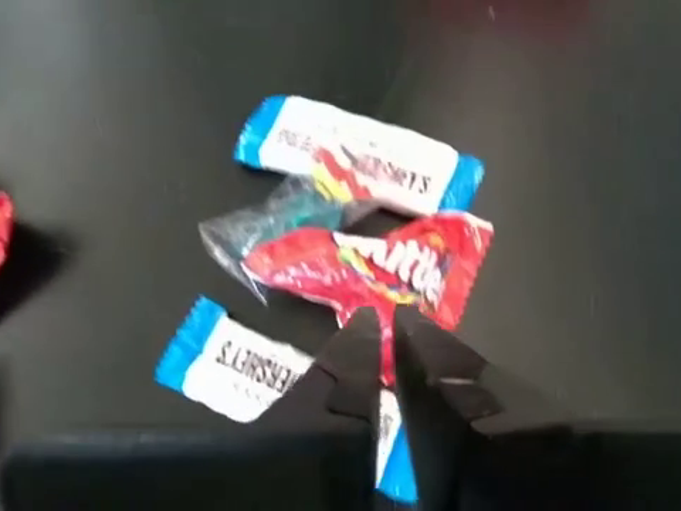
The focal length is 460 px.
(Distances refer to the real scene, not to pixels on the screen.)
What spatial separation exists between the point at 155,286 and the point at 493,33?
0.585 feet

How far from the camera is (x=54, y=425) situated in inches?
6.35

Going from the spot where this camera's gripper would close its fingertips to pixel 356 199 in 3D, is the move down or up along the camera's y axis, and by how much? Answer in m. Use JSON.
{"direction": "up", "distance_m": 0.039}

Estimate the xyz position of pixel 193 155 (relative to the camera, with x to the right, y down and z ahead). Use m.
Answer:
(-0.061, -0.042, 0.190)

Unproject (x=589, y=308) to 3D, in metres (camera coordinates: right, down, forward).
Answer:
(0.090, 0.019, 0.167)

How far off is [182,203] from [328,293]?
7.8 cm

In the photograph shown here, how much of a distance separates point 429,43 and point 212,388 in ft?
0.550

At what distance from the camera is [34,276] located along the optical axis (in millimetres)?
177

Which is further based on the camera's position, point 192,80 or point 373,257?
point 192,80

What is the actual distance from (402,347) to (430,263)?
0.061 m

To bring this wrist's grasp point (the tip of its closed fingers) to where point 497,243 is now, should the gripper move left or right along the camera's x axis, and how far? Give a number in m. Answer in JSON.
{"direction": "right", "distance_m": 0.050}

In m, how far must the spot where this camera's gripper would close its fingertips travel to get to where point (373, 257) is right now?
0.040

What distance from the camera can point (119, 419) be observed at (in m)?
0.161

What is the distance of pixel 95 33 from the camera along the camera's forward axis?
21.0 centimetres

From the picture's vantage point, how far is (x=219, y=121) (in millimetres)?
194

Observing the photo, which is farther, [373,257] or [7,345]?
[7,345]

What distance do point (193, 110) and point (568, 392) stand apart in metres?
0.183

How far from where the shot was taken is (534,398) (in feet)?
0.209

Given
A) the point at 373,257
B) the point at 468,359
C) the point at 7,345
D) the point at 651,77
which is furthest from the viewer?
the point at 651,77

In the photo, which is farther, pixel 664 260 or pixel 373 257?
pixel 664 260

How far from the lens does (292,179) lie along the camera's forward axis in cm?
17.7

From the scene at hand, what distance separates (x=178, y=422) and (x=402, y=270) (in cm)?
9.4

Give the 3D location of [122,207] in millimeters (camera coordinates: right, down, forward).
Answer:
(-88, -19, 184)

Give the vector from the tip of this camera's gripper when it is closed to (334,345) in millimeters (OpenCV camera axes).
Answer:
(-11, -2, -27)

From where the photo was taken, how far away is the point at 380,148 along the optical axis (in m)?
0.178

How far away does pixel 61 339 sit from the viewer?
0.557 feet

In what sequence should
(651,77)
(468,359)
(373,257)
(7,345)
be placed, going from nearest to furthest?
(468,359)
(373,257)
(7,345)
(651,77)
